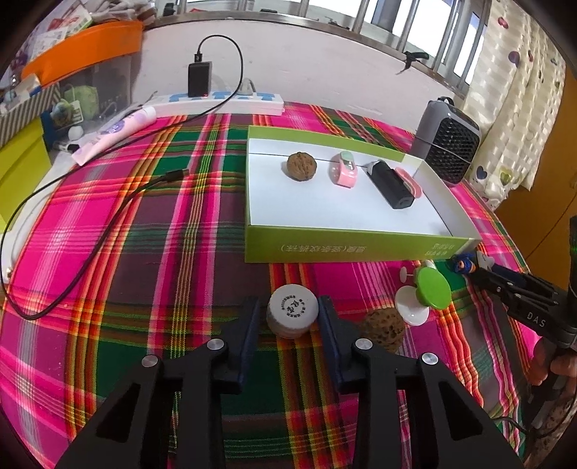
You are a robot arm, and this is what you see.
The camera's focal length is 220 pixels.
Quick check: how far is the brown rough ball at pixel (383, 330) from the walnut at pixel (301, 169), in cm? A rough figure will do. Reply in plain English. 15 centimetres
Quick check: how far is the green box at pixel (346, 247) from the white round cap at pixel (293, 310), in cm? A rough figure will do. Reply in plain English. 6 centimetres
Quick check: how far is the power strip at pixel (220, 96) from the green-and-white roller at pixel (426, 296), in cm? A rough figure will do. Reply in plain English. 40 centimetres
